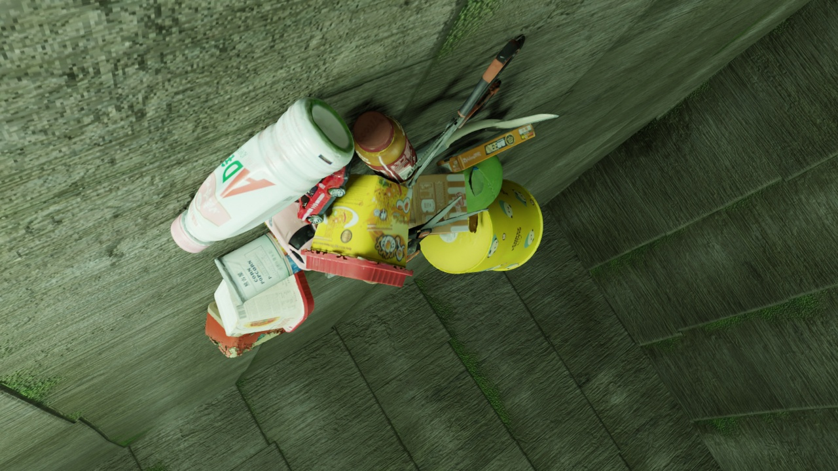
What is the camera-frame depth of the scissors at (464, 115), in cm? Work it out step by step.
Opposite edges: (523, 35), (411, 187)
Physical size across the view ~ 23.0 cm
Size in pixels = sqrt((523 - 411)**2 + (187 - 35)**2) = 189 px
Focal length ~ 600 px
Distance = focal length * physical size / size in pixels = 600 * 23.0 / 189 = 73.0 cm
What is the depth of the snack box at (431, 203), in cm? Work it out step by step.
Opposite edges: (438, 174), (438, 234)
Physical size across the view ~ 9.6 cm
Size in pixels = 234 - 174 = 60 px
Distance = focal length * physical size / size in pixels = 600 * 9.6 / 60 = 96.0 cm
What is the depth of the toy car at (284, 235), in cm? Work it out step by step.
Opposite edges: (275, 214), (311, 269)
Physical size across the view ~ 8.3 cm
Size in pixels = sqrt((311 - 275)**2 + (269 - 214)**2) = 66 px
Distance = focal length * physical size / size in pixels = 600 * 8.3 / 66 = 75.5 cm
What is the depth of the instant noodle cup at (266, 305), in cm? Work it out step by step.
Opposite edges: (216, 308), (312, 298)
Physical size across the view ~ 15.6 cm
Size in pixels = sqrt((312 - 216)**2 + (308 - 298)**2) = 97 px
Distance = focal length * physical size / size in pixels = 600 * 15.6 / 97 = 96.5 cm
